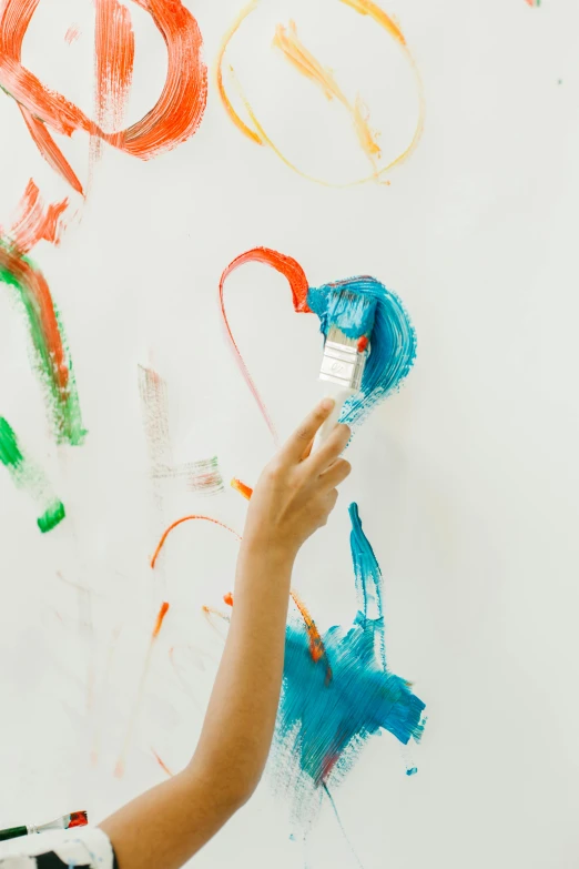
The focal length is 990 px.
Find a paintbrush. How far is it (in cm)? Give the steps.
Pixel: (345, 350)
Endpoints: (316, 448), (355, 292)
Apparent span = sqrt((355 - 316)^2 + (448 - 292)^2) = 161 px
Actual span ≈ 14.0 cm
Distance = focal length * actual span / apparent span = 990 * 14.0 / 161 = 86.1 cm
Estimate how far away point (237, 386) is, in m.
0.92
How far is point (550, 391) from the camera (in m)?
0.85
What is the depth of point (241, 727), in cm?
74.3
